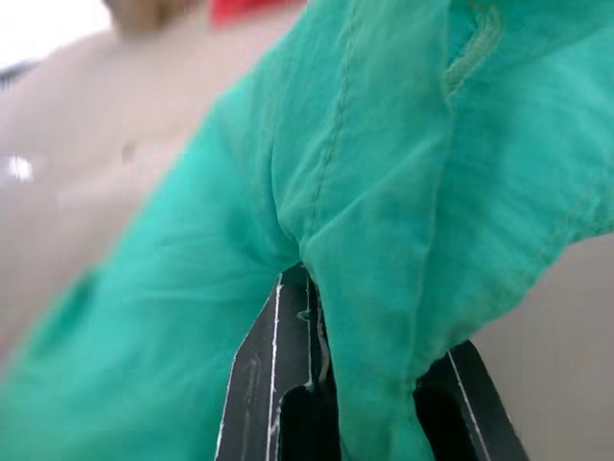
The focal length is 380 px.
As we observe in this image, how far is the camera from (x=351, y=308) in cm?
6.1

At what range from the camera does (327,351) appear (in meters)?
0.063

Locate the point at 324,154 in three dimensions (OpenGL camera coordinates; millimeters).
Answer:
(3, 14, -71)

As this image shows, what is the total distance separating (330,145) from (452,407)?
0.163 ft

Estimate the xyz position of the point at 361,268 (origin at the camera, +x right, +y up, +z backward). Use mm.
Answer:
(9, -6, -61)

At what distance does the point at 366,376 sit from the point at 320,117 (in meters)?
0.049

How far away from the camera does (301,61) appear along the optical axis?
0.275 feet

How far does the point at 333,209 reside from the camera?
2.63 inches

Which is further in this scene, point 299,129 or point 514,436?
point 299,129

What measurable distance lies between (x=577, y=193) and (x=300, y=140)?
5.2 centimetres

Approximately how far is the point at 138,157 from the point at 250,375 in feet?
0.974

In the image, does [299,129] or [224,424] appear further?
[299,129]

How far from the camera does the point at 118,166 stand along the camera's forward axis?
1.046ft

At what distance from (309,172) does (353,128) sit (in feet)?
0.041

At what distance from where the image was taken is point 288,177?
0.273ft

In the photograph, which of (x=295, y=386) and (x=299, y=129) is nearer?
(x=295, y=386)

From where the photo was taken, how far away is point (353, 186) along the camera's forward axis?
6.5 centimetres

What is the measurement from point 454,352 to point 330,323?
0.074 ft

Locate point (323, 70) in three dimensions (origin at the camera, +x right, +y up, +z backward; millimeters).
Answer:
(4, 33, -77)

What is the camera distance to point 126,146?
1.118 feet

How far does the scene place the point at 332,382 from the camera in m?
0.060
